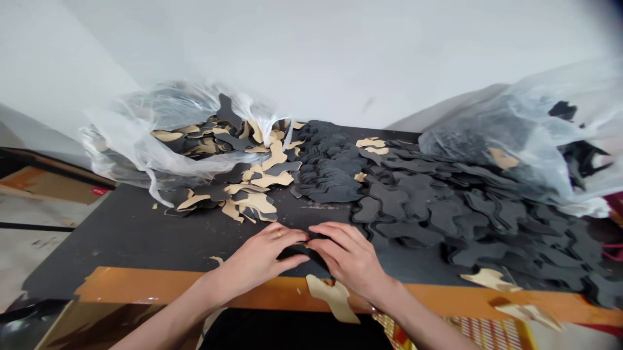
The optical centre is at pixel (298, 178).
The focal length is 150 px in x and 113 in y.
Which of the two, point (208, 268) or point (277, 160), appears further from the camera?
point (277, 160)

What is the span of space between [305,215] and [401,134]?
0.505m

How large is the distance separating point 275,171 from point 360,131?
1.196ft

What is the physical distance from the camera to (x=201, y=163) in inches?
10.97

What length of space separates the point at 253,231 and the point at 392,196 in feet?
0.930

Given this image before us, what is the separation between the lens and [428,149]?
17.75 inches

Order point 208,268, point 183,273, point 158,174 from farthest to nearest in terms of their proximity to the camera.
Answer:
point 158,174 → point 208,268 → point 183,273

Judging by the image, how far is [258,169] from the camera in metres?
0.350

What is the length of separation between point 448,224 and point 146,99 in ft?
1.933

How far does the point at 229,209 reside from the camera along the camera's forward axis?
291 mm

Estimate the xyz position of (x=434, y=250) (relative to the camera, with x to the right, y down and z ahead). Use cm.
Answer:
(26.7, 18.7, 30.1)

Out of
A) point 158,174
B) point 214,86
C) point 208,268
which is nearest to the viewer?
point 208,268

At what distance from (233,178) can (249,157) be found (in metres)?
0.075

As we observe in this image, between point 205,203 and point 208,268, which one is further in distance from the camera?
point 205,203

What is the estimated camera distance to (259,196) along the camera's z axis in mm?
314

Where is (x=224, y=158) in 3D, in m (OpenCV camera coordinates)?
(-0.156, -0.055, 0.322)

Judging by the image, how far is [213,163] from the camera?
302 mm

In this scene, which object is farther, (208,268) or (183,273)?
(208,268)

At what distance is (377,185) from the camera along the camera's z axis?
31.9 cm

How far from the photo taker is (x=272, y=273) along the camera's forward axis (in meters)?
0.213

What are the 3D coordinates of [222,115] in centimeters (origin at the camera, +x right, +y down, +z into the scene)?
(-17.4, -19.1, 35.1)

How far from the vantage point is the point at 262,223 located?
0.302 m

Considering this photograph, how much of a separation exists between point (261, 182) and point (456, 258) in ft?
1.341
